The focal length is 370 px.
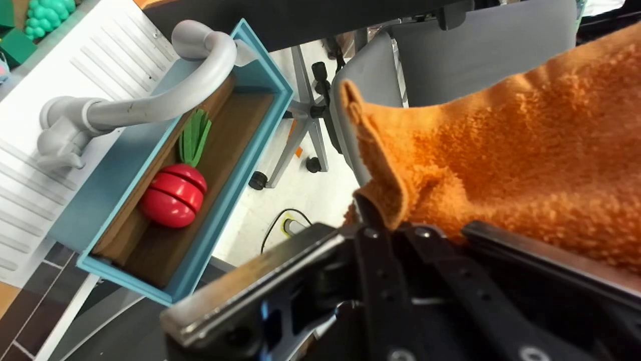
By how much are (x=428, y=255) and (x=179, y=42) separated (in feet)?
1.025

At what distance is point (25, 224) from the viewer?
13.25 inches

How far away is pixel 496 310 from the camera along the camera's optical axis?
0.267ft

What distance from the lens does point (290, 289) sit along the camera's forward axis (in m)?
0.101

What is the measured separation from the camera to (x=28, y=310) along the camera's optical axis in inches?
12.89

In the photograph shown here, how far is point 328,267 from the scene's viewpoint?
114 millimetres

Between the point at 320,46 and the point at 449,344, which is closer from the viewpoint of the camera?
the point at 449,344

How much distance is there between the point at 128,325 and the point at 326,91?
0.967 m

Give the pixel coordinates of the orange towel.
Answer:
[516, 150]

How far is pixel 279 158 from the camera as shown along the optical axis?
129.7 centimetres

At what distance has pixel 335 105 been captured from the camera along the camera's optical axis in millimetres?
1046

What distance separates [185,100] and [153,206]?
0.104 m

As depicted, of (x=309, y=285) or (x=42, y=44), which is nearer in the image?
(x=309, y=285)

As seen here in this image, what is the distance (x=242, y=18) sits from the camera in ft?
1.281

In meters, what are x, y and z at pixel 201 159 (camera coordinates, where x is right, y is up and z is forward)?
(-0.124, 0.023, 0.383)

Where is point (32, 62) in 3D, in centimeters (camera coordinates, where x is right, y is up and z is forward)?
(-29.5, 12.2, 37.7)

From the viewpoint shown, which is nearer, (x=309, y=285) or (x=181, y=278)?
(x=309, y=285)

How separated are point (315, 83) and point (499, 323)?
1351 millimetres
